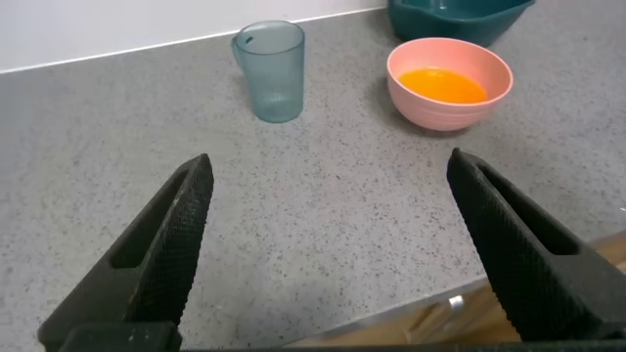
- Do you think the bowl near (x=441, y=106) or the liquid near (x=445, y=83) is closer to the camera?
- the bowl
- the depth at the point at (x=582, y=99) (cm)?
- 45.1 centimeters
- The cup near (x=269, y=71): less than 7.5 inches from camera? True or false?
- false
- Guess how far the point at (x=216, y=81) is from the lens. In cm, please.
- 50.8 centimeters
